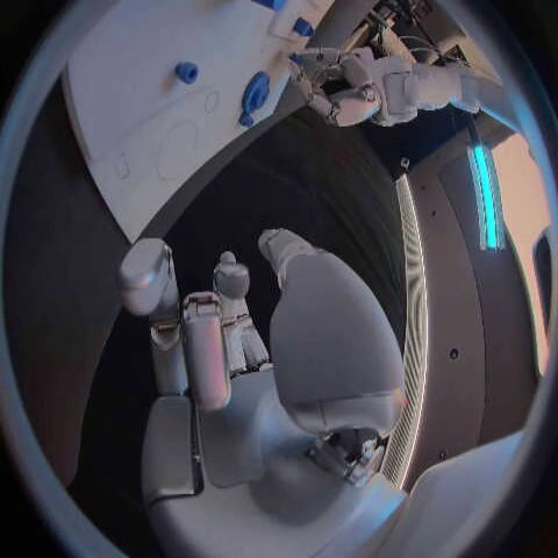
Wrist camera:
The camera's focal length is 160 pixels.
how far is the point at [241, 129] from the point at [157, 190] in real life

Just about 18.9 cm.

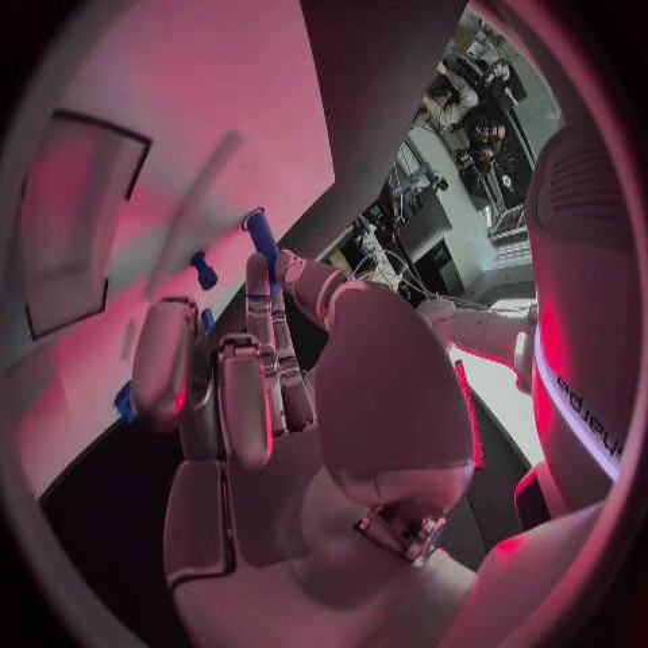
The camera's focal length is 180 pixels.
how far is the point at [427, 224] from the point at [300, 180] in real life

Just about 150.3 cm.

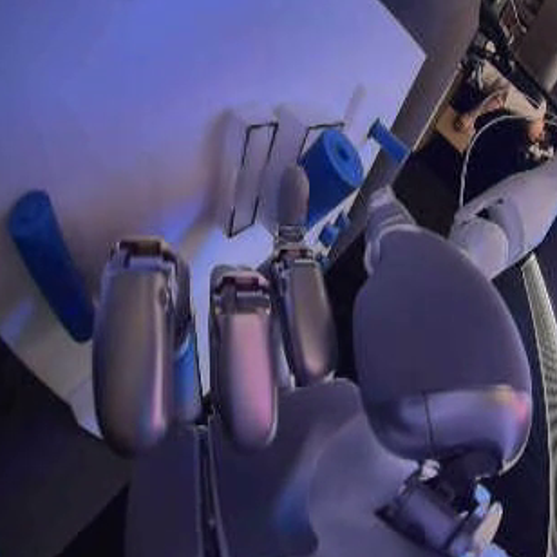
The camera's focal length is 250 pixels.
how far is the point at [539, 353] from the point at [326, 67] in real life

Just about 297.9 cm.

